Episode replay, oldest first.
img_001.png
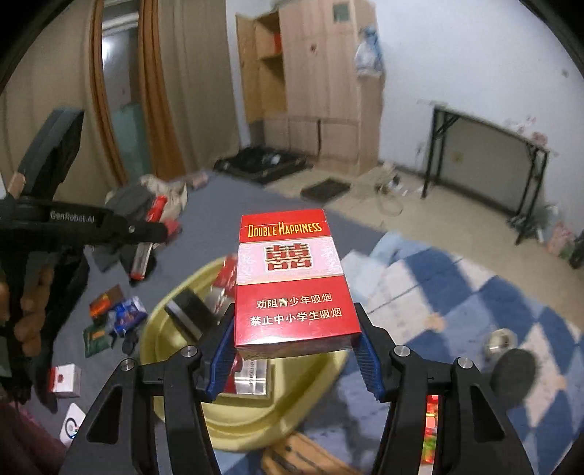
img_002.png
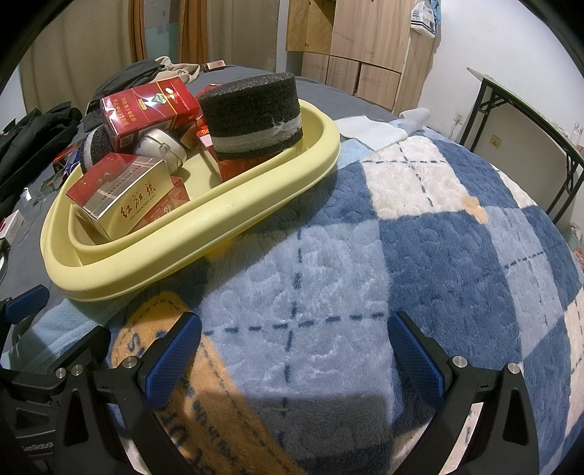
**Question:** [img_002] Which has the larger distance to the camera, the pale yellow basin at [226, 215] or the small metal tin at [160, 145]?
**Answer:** The small metal tin.

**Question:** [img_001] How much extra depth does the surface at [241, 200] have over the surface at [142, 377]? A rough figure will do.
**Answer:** 22 inches.

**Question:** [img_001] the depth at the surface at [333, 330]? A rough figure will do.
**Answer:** 4 inches.

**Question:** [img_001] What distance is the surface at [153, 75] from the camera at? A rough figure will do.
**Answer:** 49 inches.

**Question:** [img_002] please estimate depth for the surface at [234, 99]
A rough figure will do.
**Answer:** 5 inches.

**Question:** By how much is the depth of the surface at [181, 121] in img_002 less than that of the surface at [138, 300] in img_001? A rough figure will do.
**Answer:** 7 inches.

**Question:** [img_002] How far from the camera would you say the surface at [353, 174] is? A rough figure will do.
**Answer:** 8 inches.

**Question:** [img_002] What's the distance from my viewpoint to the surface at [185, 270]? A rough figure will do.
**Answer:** 6 inches.

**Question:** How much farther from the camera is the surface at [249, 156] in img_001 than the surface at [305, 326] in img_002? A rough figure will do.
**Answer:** 75 inches.

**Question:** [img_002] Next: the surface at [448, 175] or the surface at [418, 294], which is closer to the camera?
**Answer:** The surface at [418, 294].

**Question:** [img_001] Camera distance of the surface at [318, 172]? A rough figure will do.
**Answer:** 78 inches.

